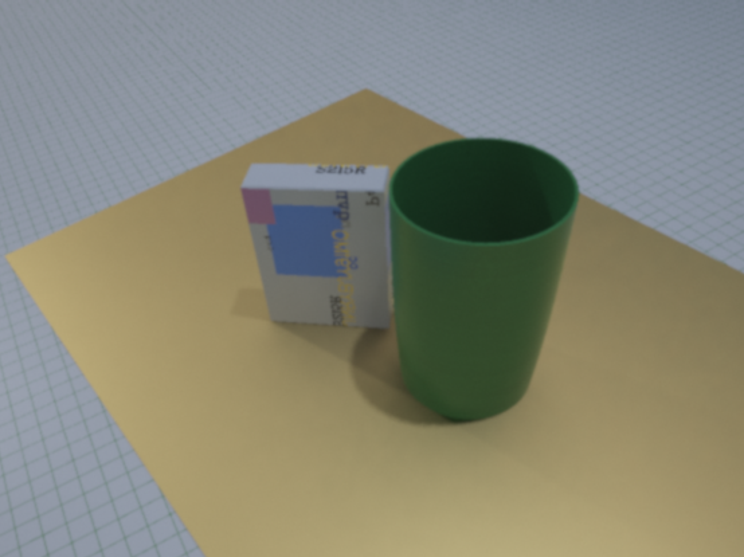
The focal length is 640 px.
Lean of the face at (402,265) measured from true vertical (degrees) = 1
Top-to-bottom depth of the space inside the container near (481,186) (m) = 0.104
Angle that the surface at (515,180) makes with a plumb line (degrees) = 0
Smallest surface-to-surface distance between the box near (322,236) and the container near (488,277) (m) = 0.011
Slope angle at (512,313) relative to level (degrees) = 89
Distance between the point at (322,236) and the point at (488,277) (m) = 0.102
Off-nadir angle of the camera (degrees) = 48
